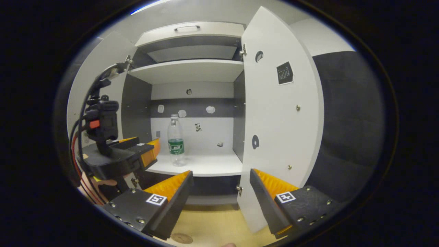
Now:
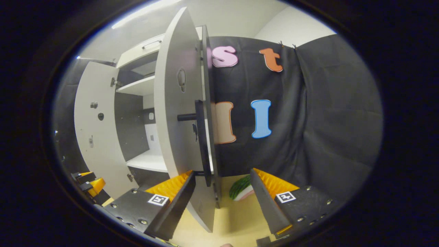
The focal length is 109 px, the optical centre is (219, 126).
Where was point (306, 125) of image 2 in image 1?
hidden
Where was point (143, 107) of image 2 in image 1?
[152, 98]
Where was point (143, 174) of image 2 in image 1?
[146, 178]
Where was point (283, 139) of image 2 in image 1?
hidden
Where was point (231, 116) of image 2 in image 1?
hidden
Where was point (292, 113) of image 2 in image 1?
hidden
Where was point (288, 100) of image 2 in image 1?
hidden
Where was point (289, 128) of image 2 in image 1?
hidden
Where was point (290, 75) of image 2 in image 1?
hidden
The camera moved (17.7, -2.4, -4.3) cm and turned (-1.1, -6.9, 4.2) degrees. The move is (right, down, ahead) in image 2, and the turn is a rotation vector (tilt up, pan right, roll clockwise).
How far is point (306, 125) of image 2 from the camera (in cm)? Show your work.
Same point in image 1: hidden, so can't triangulate
Estimated depth ≈ 59.6 cm
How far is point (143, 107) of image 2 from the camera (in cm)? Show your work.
Same point in image 1: (152, 98)
Lens distortion: too large to triangulate
Estimated depth ≈ 58.6 cm
